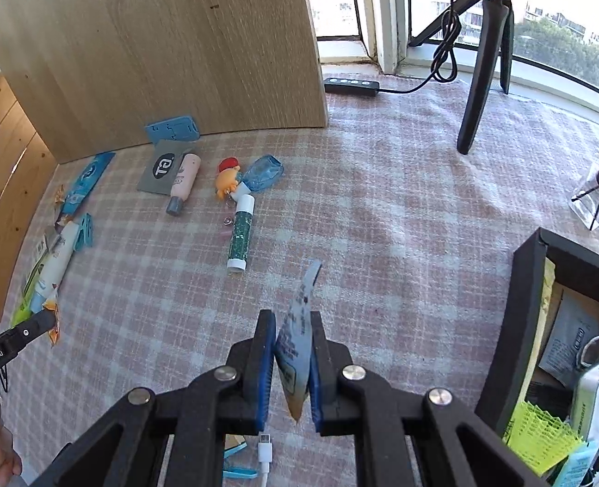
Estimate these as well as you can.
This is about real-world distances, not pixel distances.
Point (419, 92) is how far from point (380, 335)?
They're about 0.272 metres apart.

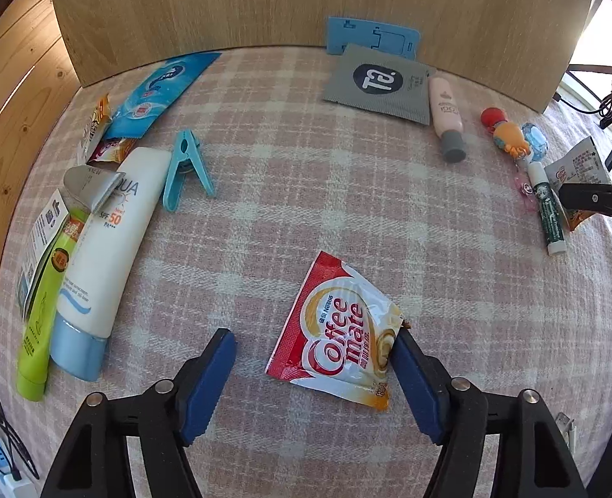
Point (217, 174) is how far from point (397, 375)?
They're about 0.133 metres apart.

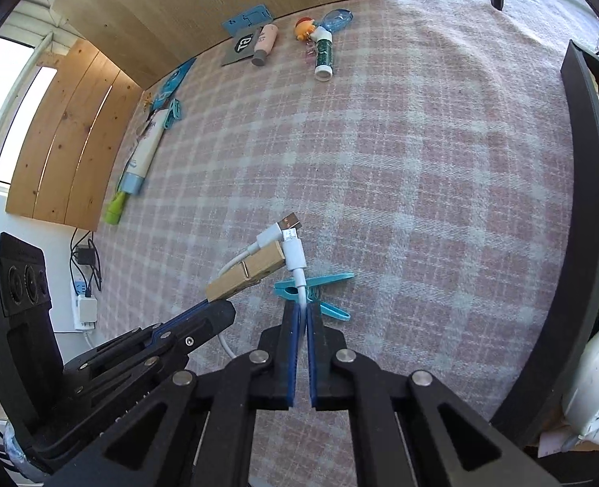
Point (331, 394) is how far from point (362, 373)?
They're about 0.012 metres apart.

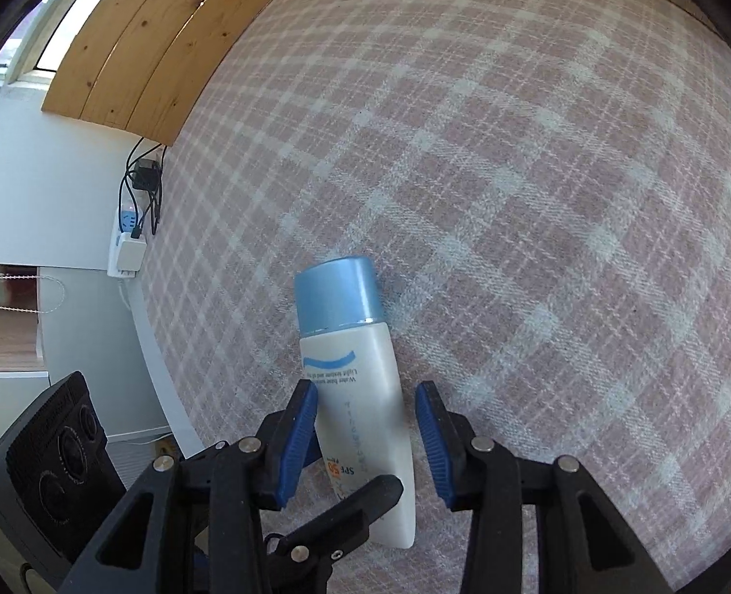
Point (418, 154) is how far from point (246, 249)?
They're about 0.134 metres apart.

